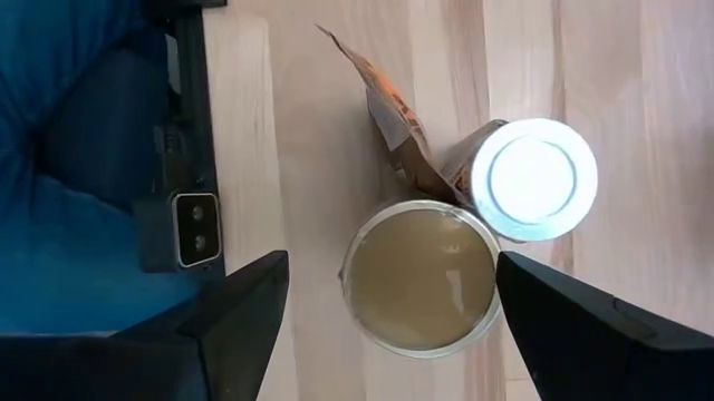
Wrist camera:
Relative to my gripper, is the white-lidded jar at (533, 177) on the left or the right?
The white-lidded jar at (533, 177)? right.
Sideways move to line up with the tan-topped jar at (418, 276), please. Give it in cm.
For the tan-topped jar at (418, 276): 1.1 centimeters to the right.
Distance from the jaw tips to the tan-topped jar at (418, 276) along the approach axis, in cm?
Around 1.5 centimeters forward.
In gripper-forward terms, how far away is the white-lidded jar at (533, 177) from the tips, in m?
Approx. 0.027 meters.
